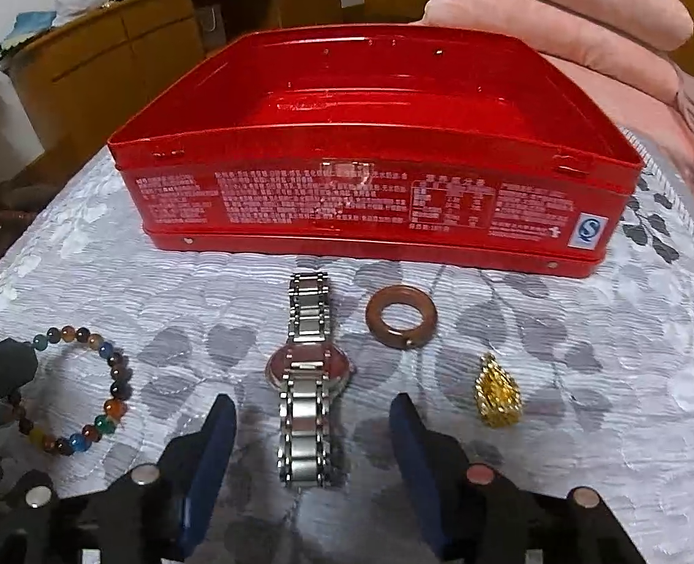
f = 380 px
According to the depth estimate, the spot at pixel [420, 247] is 0.168 meters from the camera.
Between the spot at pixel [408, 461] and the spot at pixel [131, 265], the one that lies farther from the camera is the spot at pixel [131, 265].
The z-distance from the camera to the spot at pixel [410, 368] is 0.139 meters.
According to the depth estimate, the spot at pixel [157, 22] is 1.185 meters from the camera.
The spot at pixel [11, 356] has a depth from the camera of 0.110 meters.
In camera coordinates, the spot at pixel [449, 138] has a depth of 0.125 meters.
